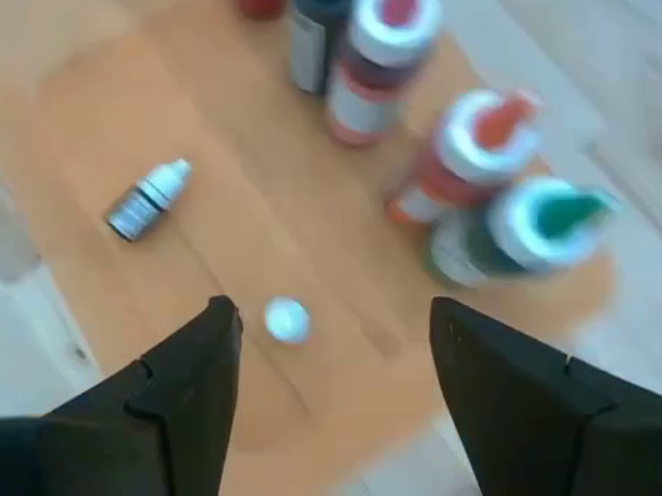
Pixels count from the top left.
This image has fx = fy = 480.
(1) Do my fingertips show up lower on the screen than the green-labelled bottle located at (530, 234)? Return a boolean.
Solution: True.
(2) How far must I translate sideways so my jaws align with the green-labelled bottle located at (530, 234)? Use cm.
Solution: Right 6.6 centimeters.
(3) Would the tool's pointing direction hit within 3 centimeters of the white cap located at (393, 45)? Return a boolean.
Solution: False
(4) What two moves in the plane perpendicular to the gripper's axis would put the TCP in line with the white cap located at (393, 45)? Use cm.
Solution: Right 2.4 centimeters; up 5.8 centimeters.
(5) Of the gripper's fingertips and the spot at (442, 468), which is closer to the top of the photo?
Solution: The gripper's fingertips.
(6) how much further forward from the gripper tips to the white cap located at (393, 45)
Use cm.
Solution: 8.2 centimeters.
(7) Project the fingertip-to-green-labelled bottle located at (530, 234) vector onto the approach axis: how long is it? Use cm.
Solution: 4.7 centimeters.
